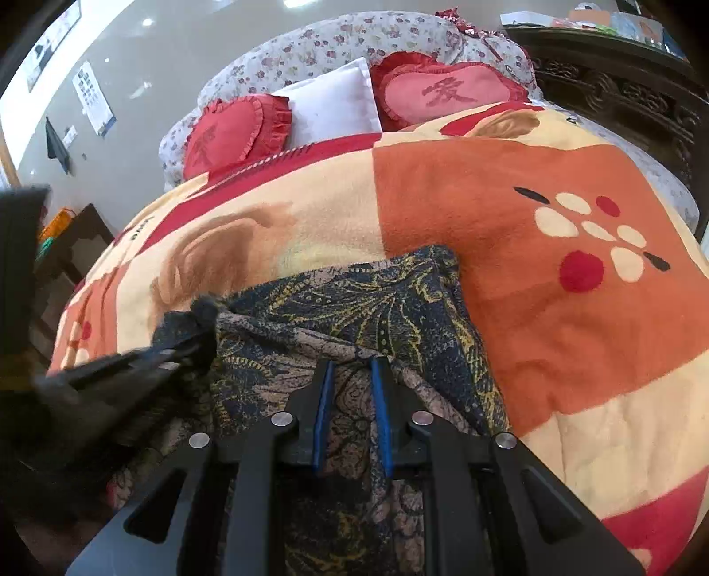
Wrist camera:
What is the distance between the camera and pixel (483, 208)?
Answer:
approx. 15.6cm
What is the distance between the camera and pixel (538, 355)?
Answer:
approx. 12.5cm
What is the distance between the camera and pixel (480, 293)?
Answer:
approx. 14.4cm
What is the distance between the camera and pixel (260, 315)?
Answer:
approx. 13.9cm
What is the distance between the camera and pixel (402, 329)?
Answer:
approx. 11.8cm
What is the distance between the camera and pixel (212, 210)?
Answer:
approx. 23.0cm
